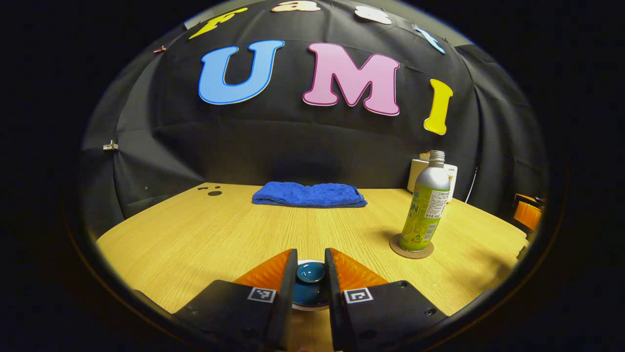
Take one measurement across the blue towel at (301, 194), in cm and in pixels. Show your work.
Actual size ≈ 33.1 cm
Edges: (255, 193), (363, 196)
Apparent size = √((363 - 255)² + (196 - 193)²) = 108 px
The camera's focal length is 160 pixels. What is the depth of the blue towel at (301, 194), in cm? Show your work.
Depth = focal length × actual size / apparent size = 160 × 33.1 / 108 = 49.0 cm
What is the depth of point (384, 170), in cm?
61.4
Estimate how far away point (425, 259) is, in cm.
18.0
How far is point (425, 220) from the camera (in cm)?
19.2
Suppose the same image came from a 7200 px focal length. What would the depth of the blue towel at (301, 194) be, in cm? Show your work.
Depth = focal length × actual size / apparent size = 7200 × 33.1 / 108 = 2206.7 cm
